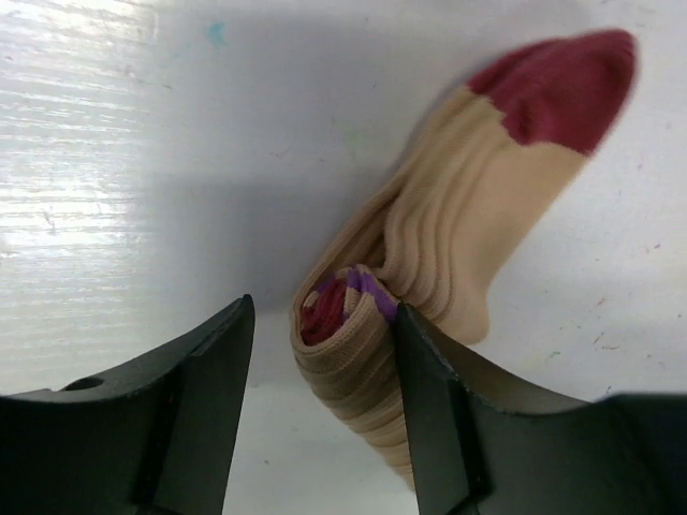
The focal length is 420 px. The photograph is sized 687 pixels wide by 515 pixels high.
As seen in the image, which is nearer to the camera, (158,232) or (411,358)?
(411,358)

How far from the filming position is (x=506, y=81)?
0.150 meters

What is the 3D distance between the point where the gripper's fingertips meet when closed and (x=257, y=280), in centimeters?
3.4

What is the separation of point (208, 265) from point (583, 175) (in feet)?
0.554

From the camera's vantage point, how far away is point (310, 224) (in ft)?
0.535

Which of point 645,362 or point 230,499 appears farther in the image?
point 645,362

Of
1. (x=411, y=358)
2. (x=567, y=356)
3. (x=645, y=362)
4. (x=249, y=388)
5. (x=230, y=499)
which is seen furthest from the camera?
(x=645, y=362)

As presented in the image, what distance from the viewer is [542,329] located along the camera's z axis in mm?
228

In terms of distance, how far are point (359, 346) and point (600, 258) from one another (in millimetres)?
152

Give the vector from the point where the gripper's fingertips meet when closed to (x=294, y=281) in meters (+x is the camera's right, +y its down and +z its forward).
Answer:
(-0.013, -0.009, 0.022)

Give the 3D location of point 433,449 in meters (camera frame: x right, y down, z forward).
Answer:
(0.020, 0.041, 0.090)

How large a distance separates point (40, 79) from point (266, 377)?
0.136 m

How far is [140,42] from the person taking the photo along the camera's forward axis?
0.402 feet

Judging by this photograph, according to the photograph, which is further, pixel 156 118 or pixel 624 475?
pixel 156 118

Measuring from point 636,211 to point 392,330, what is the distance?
15.4 cm

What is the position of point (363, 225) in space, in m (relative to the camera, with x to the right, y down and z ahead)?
(0.008, -0.013, 0.163)

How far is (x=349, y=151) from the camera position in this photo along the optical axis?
6.10 inches

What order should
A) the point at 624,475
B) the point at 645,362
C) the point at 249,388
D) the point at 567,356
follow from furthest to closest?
1. the point at 645,362
2. the point at 567,356
3. the point at 249,388
4. the point at 624,475

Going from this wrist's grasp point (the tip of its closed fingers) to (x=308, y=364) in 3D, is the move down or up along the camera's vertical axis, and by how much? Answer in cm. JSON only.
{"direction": "down", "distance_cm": 1.8}

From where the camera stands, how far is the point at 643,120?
7.36 inches

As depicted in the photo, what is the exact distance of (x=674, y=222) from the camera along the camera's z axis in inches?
8.72

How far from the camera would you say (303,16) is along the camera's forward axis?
0.432ft

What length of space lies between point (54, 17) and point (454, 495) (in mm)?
153

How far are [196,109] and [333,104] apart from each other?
46 mm

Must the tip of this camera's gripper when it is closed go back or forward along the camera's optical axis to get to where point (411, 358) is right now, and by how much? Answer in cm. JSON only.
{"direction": "back", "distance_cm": 3.3}

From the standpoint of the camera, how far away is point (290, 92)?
0.460 ft

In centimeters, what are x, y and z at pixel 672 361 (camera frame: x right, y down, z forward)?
(22.2, 6.8, 27.8)
